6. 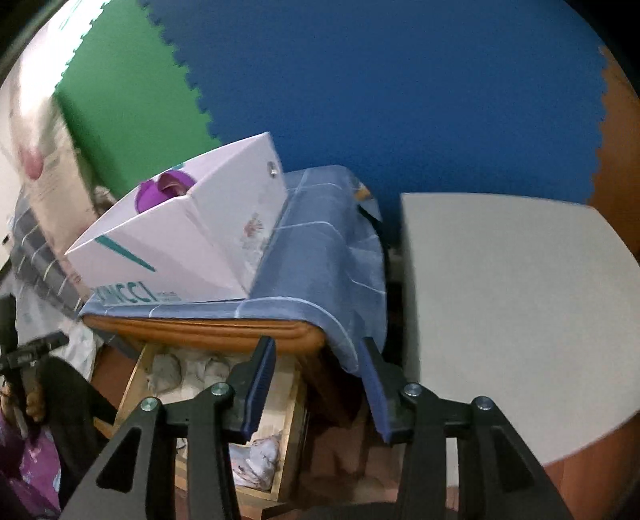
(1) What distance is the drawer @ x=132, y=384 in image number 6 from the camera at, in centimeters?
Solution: Estimated at 36 cm.
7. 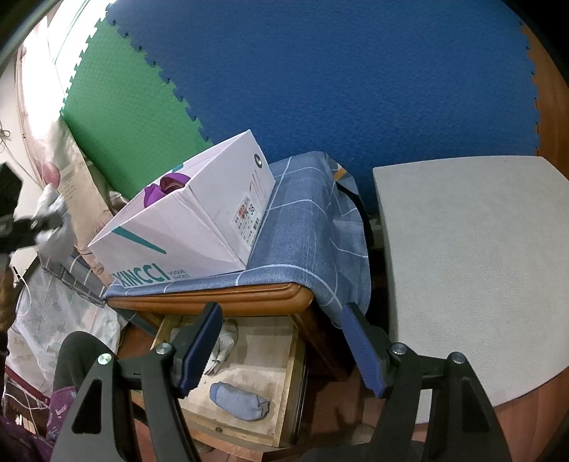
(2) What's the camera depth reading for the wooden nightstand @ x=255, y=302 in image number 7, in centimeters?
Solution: The camera is 22 cm from the wooden nightstand @ x=255, y=302 in image number 7.
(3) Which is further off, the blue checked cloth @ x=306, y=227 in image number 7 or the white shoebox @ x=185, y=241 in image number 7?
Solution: The blue checked cloth is more distant.
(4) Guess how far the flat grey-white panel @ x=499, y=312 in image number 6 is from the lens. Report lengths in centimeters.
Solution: About 18 cm from the camera.
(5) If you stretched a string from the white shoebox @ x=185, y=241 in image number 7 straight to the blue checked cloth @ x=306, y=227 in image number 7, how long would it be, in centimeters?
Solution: Somewhere around 14 cm.
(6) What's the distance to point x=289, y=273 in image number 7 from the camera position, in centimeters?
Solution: I'd estimate 21 cm.
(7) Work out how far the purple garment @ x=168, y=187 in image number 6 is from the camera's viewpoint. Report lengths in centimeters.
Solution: About 25 cm.
